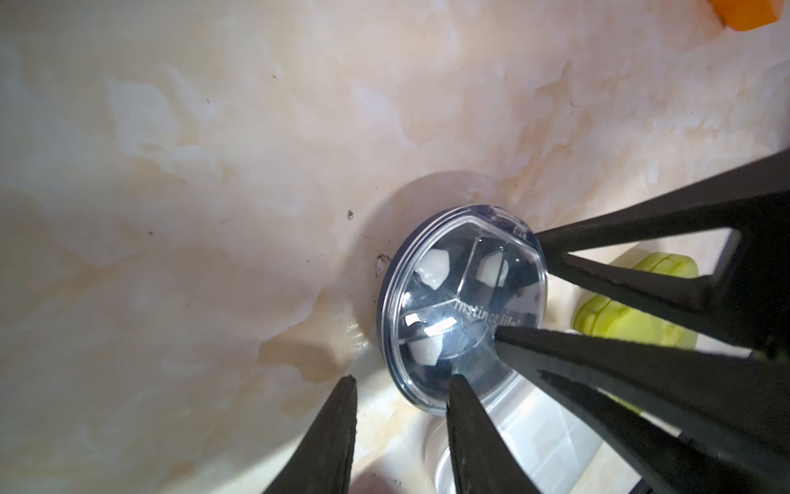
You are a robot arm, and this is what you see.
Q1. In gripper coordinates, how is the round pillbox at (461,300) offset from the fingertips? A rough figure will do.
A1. right 25 mm, up 21 mm, forward 23 mm

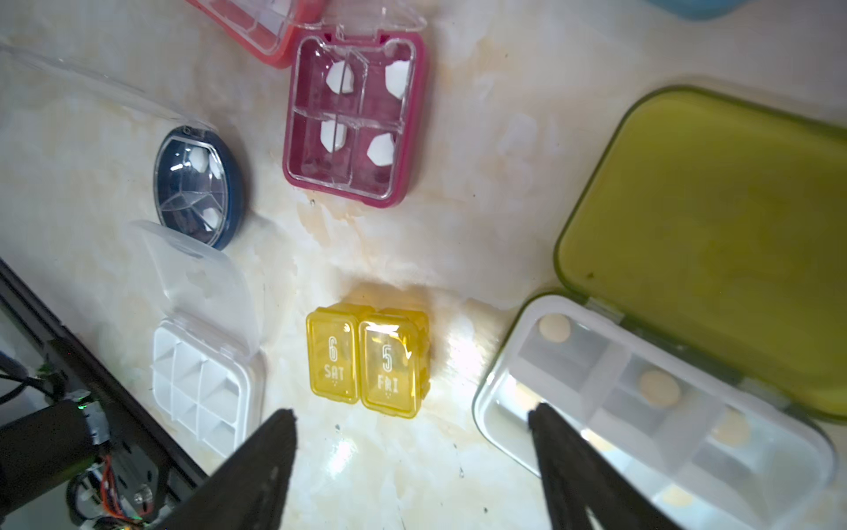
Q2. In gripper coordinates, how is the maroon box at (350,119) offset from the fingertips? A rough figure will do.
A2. left 33 mm, up 80 mm, forward 93 mm

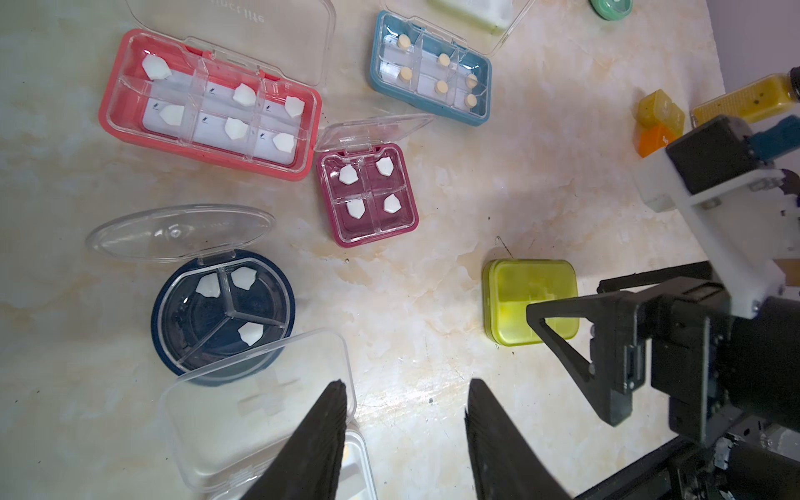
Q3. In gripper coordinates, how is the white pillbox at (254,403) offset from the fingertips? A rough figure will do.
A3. left 94 mm, down 79 mm, forward 55 mm

